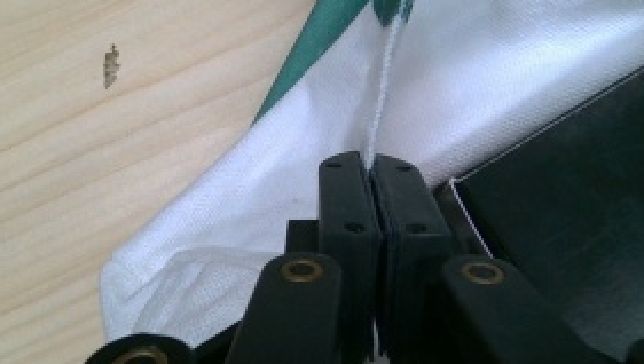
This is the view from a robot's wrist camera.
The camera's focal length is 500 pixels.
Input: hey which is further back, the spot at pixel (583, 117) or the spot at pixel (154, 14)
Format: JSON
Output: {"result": "spot at pixel (154, 14)"}
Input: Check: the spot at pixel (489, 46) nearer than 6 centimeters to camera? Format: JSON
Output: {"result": false}
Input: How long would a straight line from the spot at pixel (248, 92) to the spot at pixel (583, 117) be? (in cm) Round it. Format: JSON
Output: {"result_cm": 11}
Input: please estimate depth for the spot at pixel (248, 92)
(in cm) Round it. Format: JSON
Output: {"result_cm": 17}
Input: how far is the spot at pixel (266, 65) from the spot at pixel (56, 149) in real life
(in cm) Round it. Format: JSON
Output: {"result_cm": 8}
